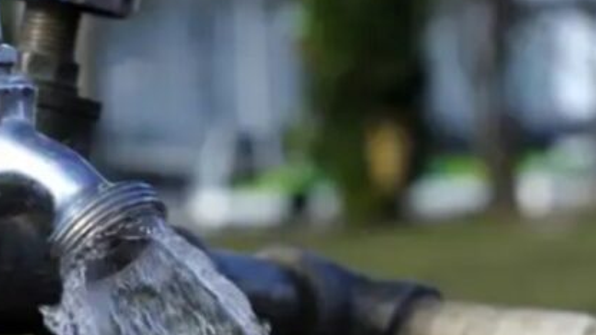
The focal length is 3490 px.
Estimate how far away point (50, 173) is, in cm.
81.6
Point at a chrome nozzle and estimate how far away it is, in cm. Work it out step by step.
Pixel: (105, 219)
Edge pixels: (49, 244), (159, 196)
Size in pixels = √((159 - 49)² + (244 - 196)²) = 120 px
True size ≈ 2.8 cm
Depth = focal length · true size / size in pixels = 3490 · 2.8 / 120 = 81.4 cm
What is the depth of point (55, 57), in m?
1.005
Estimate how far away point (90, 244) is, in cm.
81.1
